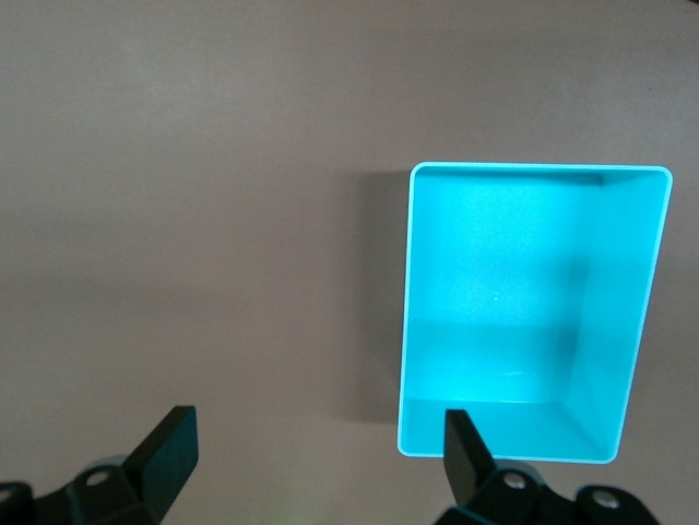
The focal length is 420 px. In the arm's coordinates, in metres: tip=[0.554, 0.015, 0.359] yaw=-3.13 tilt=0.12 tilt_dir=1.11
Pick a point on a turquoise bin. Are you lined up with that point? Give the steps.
Turquoise bin: pixel (530, 268)
Going straight down, the gripper lands at: (357, 245)
Error right in the image ≈ 0.208 m
Error up in the image ≈ -0.026 m
Image right, in the arm's axes = (cos(yaw), sin(yaw)) = (cos(-3.13), sin(-3.13)) = (-1.000, -0.012)
Image up, in the arm's axes = (-sin(yaw), cos(yaw)) = (0.012, -1.000)
Move = error right × image right + error up × image up = 0.208 × (-1.000, -0.012) + (-0.026) × (0.012, -1.000) = (-0.208, 0.024) m
Target = tip + move = (0.554, 0.015) + (-0.208, 0.024) = (0.346, 0.039) m
Distance to move = √((-0.208)² + 0.024²) = 0.209 m
Lined up (within 0.02 m)? 0.209 ≥ 0.02, so no
